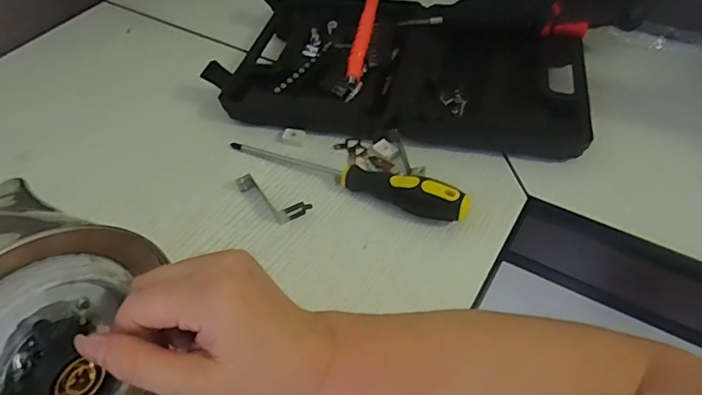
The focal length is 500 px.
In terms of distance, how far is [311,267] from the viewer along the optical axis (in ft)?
1.254

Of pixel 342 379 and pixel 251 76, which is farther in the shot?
pixel 251 76

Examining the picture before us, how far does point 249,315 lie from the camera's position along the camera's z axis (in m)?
0.233

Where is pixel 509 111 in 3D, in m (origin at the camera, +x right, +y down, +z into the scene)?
(0.147, -0.079, 0.451)

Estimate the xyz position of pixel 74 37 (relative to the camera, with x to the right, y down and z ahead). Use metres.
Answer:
(-0.330, -0.192, 0.610)

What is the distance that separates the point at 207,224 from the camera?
41.0 centimetres

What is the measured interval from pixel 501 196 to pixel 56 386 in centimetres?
32.4

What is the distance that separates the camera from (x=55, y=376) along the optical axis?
24.6cm

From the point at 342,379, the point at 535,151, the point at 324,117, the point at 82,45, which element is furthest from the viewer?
the point at 82,45

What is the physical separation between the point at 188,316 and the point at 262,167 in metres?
0.235

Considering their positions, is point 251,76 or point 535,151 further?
point 251,76

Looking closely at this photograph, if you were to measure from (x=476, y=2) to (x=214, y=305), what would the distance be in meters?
0.440

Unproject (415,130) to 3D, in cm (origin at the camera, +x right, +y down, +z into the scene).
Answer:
(5.8, -5.9, 43.9)

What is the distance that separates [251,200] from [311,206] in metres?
0.054

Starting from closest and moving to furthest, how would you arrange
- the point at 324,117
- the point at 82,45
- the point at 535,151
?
1. the point at 535,151
2. the point at 324,117
3. the point at 82,45

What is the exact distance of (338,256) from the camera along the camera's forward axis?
386mm

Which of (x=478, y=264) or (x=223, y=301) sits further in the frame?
(x=478, y=264)

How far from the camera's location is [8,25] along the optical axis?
655 millimetres

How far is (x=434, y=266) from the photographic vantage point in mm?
375

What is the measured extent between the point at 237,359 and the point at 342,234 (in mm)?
178

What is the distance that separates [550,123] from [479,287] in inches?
6.77

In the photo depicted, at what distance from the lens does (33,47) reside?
58.8cm

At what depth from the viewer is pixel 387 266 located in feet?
1.242
